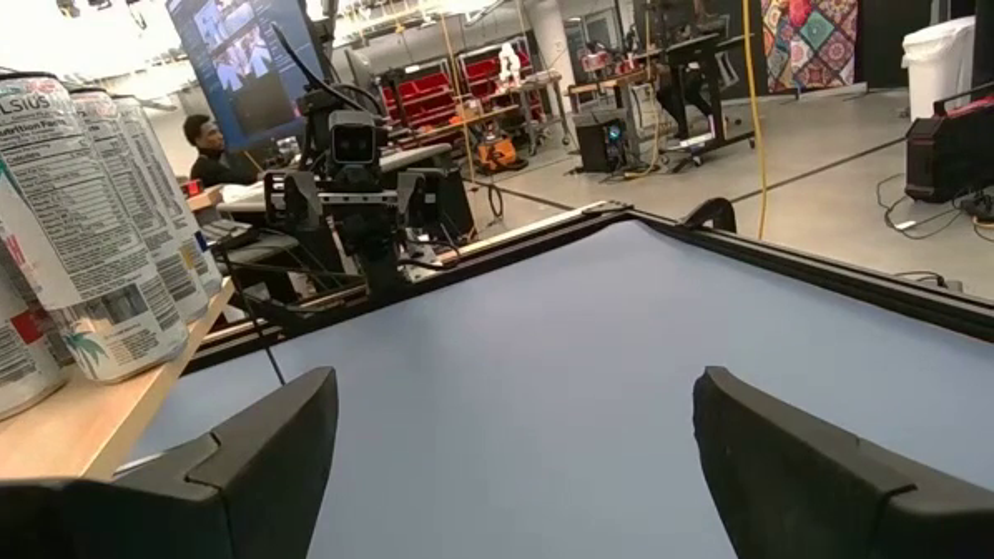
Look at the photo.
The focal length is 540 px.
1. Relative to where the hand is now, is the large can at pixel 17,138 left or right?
left
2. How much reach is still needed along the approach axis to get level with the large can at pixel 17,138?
16.1 centimeters
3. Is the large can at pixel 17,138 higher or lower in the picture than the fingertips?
higher
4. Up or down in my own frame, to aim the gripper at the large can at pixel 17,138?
up
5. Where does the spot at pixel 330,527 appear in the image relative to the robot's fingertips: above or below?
below
